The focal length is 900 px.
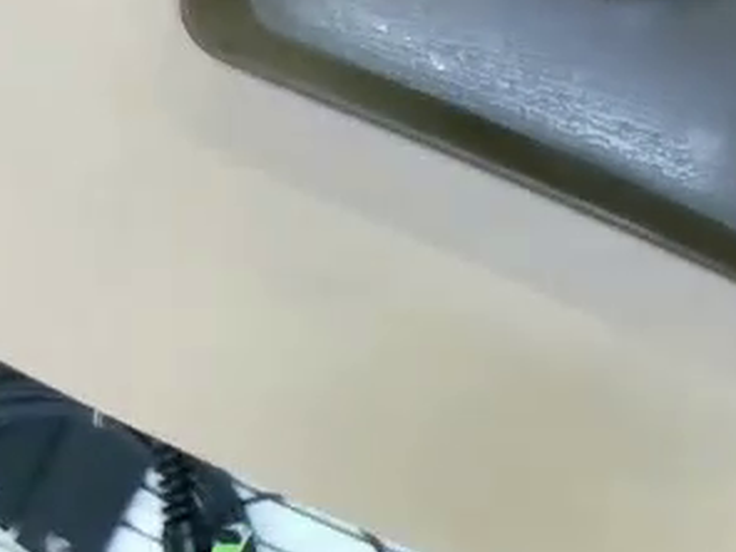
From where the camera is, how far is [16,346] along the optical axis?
391mm

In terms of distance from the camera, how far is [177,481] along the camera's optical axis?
0.518m

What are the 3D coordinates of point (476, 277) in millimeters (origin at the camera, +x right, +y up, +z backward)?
(43, 0, -359)

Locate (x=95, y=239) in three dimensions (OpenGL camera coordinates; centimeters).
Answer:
(-11.9, 1.6, -38.0)

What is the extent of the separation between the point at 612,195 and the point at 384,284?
9.8 centimetres

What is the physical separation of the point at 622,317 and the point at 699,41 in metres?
0.116

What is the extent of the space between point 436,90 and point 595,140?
6.5 cm

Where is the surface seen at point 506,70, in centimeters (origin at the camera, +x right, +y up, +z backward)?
(5.2, 8.0, -34.2)

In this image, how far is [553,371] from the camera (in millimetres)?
359

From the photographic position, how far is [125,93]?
14.58 inches

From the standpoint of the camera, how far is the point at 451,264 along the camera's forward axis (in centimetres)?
36.0

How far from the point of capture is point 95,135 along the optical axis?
37.4cm

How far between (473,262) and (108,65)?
0.579 feet

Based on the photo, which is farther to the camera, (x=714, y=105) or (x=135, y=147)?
(x=135, y=147)

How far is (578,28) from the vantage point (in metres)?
0.337

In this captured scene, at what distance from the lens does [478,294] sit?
36.0 centimetres

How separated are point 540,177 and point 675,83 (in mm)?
66

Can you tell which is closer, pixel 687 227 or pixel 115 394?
pixel 687 227

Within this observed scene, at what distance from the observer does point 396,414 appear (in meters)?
0.370
